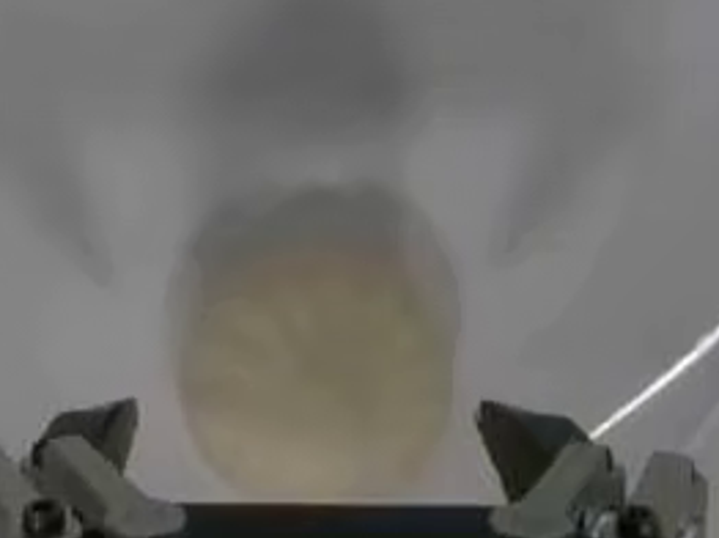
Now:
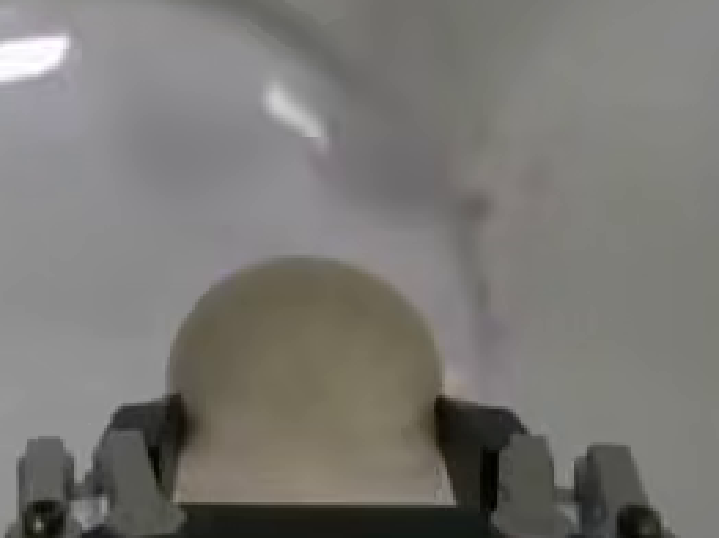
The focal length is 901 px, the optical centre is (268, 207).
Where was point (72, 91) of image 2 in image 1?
out of view
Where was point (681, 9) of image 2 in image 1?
out of view
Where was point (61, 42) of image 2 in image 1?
out of view
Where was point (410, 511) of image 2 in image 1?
on the gripper
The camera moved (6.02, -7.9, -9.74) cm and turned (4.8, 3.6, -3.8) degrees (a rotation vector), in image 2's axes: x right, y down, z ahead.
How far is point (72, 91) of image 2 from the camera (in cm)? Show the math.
Same point in image 1: out of view, so can't triangulate
Depth by eye ≈ 36.6 cm
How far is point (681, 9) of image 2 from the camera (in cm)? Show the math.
Same point in image 1: out of view, so can't triangulate
Depth by eye ≈ 42.1 cm
